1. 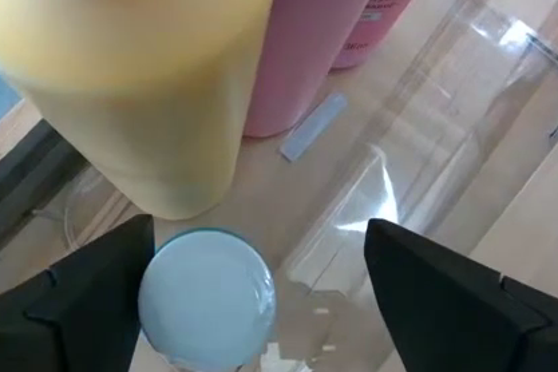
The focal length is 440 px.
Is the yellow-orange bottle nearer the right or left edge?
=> left
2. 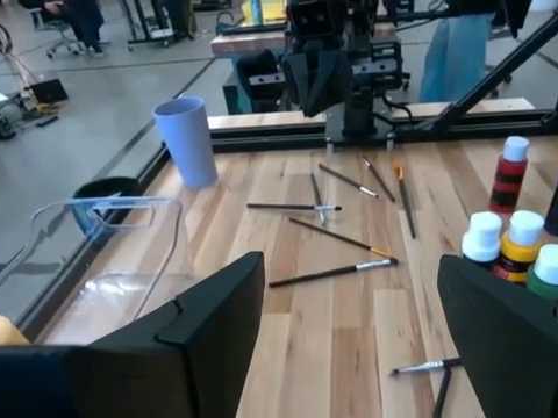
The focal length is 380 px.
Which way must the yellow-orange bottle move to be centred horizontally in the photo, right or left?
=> left
